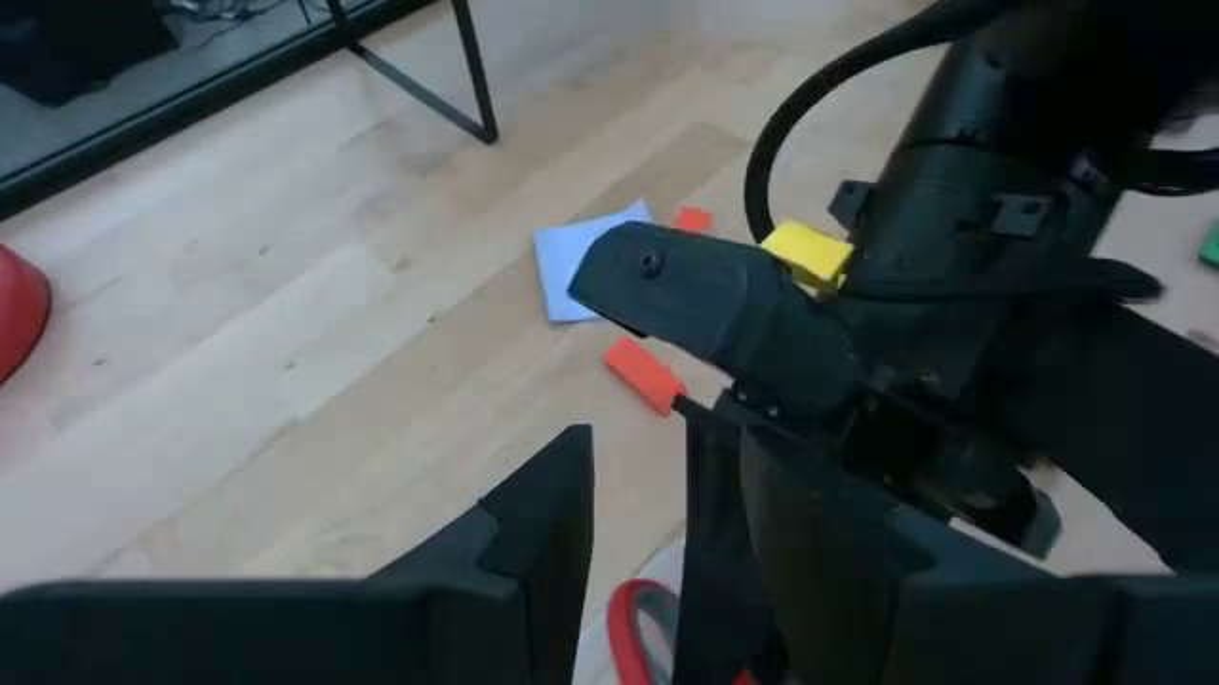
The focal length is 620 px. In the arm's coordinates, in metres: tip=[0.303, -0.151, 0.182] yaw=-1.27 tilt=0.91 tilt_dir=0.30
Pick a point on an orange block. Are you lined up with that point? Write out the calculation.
Orange block: at (654, 381)
Spot straight below the gripper: (641, 622)
Gap right in the image ≈ 0.009 m
Gap up in the image ≈ 0.122 m
Image right, in the arm's axes = (cos(yaw), sin(yaw)) = (cos(-1.27), sin(-1.27)) = (0.296, -0.955)
Image up, in the arm's axes = (-sin(yaw), cos(yaw)) = (0.955, 0.296)
Move = gap right × image right + gap up × image up = 0.009 × (0.296, -0.955) + 0.122 × (0.955, 0.296) = (0.119, 0.028) m
Goal = tip + move = (0.303, -0.151) + (0.119, 0.028) = (0.422, -0.123) m
Length of the move = √(0.119² + 0.028²) = 0.122 m
Lined up (within 0.02 m)? 0.122 ≥ 0.02, so no
